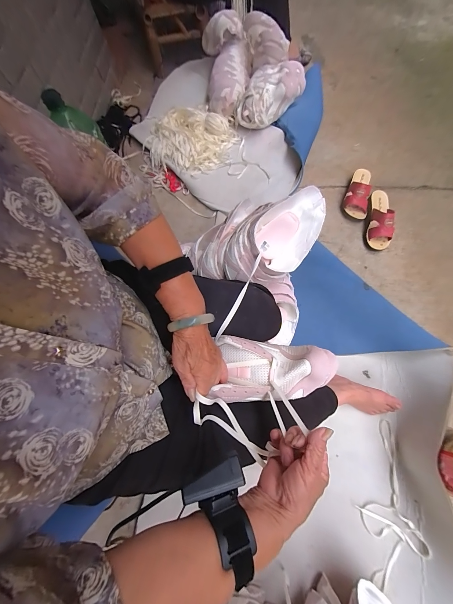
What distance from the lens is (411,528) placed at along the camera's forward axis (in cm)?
58.6

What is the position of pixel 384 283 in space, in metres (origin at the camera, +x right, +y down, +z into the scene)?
(0.537, -0.064, 0.809)

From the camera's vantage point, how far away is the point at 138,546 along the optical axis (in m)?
0.215

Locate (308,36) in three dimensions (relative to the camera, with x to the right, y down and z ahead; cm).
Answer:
(39.9, -128.7, 115.4)

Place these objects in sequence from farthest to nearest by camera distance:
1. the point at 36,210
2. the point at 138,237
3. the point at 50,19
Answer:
the point at 50,19 > the point at 138,237 > the point at 36,210

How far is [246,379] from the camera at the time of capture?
37.3 centimetres

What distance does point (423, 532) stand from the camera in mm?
577

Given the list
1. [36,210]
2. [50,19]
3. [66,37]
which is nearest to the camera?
[36,210]

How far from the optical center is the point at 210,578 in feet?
0.679

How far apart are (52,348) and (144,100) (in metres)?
1.359

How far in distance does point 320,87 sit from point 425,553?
5.198 ft

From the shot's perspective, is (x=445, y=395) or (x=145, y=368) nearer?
(x=145, y=368)

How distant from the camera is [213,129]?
96.4cm

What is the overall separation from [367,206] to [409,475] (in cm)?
84.0

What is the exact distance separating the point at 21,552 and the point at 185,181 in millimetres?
1011

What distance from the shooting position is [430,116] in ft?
3.282

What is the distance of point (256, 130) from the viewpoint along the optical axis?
0.985 metres

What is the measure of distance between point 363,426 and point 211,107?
1237mm

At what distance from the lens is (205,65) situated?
3.499 ft

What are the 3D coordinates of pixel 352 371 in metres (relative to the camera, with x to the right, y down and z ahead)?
(0.385, 0.213, 0.729)

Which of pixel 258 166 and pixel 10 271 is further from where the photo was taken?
pixel 258 166

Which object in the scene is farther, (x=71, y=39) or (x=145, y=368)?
(x=71, y=39)

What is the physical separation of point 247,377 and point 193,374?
0.098 meters
